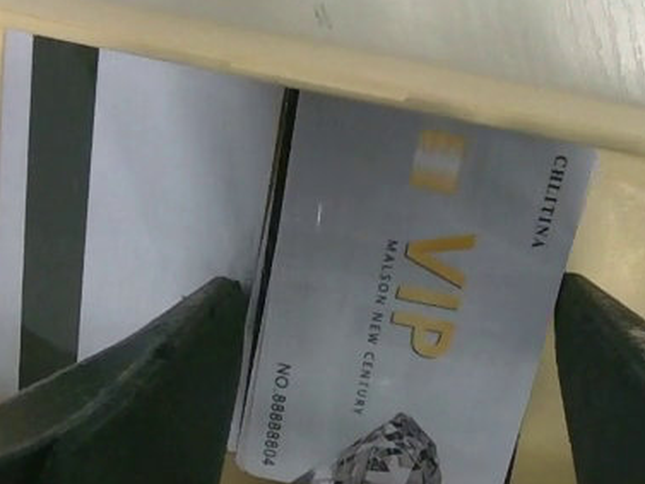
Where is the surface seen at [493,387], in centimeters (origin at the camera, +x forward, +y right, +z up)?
(14.5, 3.4, -2.9)

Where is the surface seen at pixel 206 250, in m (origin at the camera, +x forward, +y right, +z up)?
(0.153, -0.023, -0.002)

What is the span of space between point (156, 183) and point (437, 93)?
6.3 cm

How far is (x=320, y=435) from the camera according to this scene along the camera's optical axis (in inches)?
6.09

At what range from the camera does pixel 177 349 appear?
0.355ft

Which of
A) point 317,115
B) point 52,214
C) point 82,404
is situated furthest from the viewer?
point 52,214

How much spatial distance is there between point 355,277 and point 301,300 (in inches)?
0.45

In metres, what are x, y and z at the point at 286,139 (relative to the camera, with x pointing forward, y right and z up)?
(0.137, -0.006, 0.019)

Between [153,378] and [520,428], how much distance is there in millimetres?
95

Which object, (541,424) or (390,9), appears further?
(541,424)

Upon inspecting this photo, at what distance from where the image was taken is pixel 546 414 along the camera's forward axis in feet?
0.53

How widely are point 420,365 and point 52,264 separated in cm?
7.9

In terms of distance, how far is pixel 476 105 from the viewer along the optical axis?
11.2cm

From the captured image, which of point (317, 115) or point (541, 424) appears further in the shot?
point (541, 424)

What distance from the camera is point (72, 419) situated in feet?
0.27

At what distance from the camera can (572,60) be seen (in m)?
0.14

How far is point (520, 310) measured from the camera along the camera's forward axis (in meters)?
0.14

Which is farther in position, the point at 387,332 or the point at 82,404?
the point at 387,332

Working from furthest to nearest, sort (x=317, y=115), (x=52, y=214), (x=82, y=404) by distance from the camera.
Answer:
(x=52, y=214) → (x=317, y=115) → (x=82, y=404)

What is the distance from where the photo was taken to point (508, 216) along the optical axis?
13.4 centimetres

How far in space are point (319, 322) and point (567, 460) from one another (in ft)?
0.22

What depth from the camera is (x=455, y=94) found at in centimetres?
11.8

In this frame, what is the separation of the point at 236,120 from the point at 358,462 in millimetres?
74
